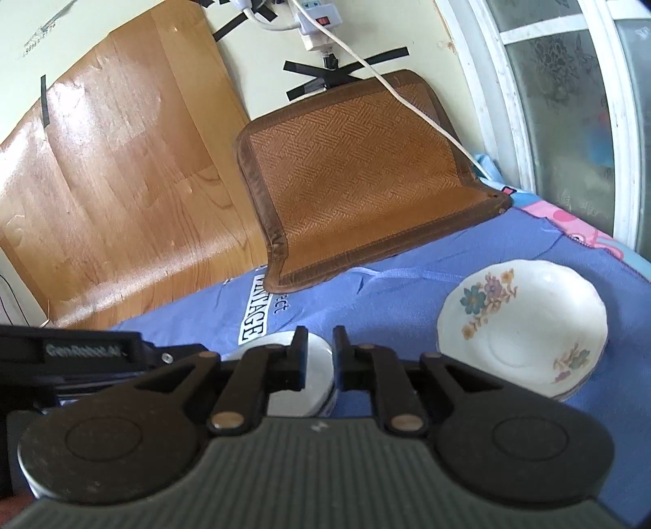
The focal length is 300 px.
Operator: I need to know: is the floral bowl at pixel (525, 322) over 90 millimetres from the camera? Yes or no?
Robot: Yes.
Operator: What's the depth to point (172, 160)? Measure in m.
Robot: 0.489 metres.
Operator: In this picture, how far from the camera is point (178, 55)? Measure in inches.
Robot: 15.8 inches.
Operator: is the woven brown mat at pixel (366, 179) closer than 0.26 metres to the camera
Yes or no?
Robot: No.
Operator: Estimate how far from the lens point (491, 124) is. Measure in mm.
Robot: 468 millimetres.
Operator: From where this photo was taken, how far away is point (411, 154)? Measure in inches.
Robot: 18.6 inches.
